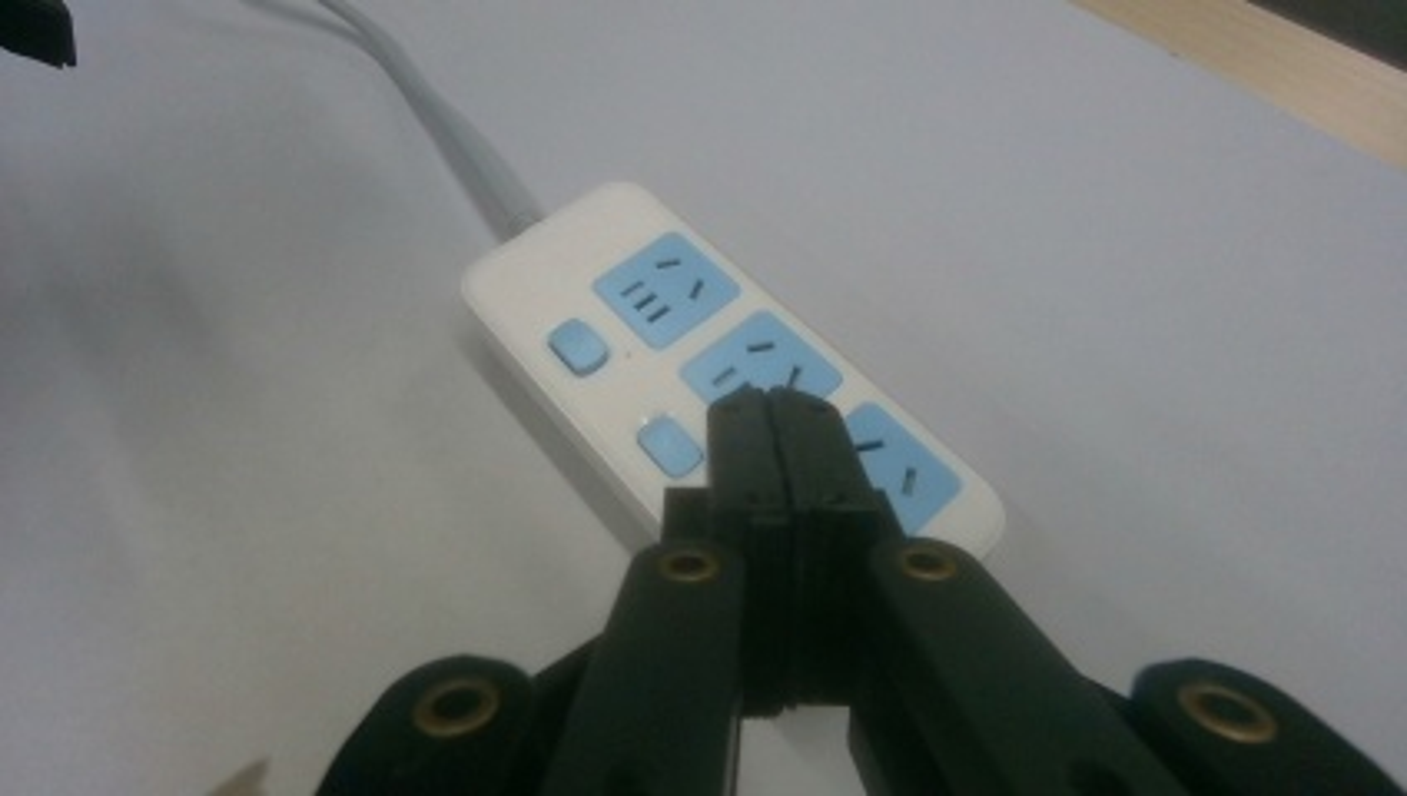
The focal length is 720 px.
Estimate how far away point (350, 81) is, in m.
0.32
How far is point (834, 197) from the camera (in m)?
0.28
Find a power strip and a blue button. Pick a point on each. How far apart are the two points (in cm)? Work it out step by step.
Power strip: pixel (632, 323), depth: about 21.4 cm
Blue button: pixel (665, 439), depth: about 19.5 cm
Offset across the image: about 3.5 cm
Depth offset = 21.4 - 19.5 = 1.9 cm
Straight-line distance = sqrt(offset across the image^2 + depth offset^2) = sqrt(3.5^2 + 1.9^2) = 4.0 cm
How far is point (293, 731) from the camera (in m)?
0.19
